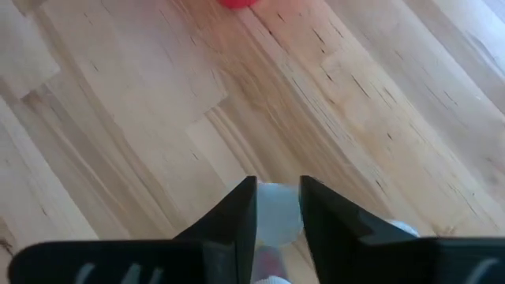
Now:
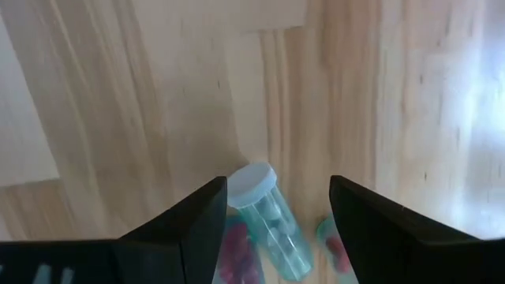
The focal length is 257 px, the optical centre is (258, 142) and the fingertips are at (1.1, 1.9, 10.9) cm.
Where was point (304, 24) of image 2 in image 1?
[229, 93]
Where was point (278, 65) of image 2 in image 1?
[226, 126]
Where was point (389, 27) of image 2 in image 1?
[283, 63]
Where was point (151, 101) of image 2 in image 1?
[161, 193]
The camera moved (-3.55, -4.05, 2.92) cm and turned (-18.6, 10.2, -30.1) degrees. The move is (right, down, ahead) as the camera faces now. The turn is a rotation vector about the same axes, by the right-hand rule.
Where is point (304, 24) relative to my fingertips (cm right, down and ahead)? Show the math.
Same point in image 1: (229, 93)
Lens distortion: small
With the camera's turn undone = (229, 93) rotated by (18.6, -10.2, 30.1) degrees = (234, -25)
Parallax in x = 234 - 304 = -70 px
Pixels from centre = 234 - 258 = -24 px
Depth = (focal length · move right - pixels from centre · move ahead) / parallax = (257 · (-3.55) - (-24) · 2.92) / (-70) = (-912.35 - (-70.08)) / (-70) = -842.27 / (-70) = 12.0 cm
Right of the camera = (x - centre x) · depth / focal length = (304 - 258) · 12.0 / 257 = 2.1 cm
Down from the camera = (y - centre y) · depth / focal length = (24 - 142) · 12.0 / 257 = -5.5 cm
Offset = (right, down, depth) - fingertips = (2.1, -5.5, 12.0) - (1.1, 1.9, 10.9) = (1.0, -7.4, 1.1) cm
Would the fingertips close on that exact spot? no
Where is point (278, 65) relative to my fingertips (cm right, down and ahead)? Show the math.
Same point in image 1: (226, 126)
Lens distortion: small
With the camera's turn undone = (226, 126) rotated by (18.6, -10.2, 30.1) degrees = (212, 10)
Parallax in x = 212 - 278 = -66 px
Pixels from centre = 212 - 258 = -46 px
Depth = (focal length · move right - pixels from centre · move ahead) / parallax = (257 · (-3.55) - (-46) · 2.92) / (-66) = (-912.35 - (-134.32)) / (-66) = -778.03 / (-66) = 11.8 cm
Right of the camera = (x - centre x) · depth / focal length = (278 - 258) · 11.8 / 257 = 0.9 cm
Down from the camera = (y - centre y) · depth / focal length = (65 - 142) · 11.8 / 257 = -3.5 cm
Offset = (right, down, depth) - fingertips = (0.9, -3.5, 11.8) - (1.1, 1.9, 10.9) = (-0.2, -5.4, 0.9) cm
Would the fingertips close on that exact spot? no
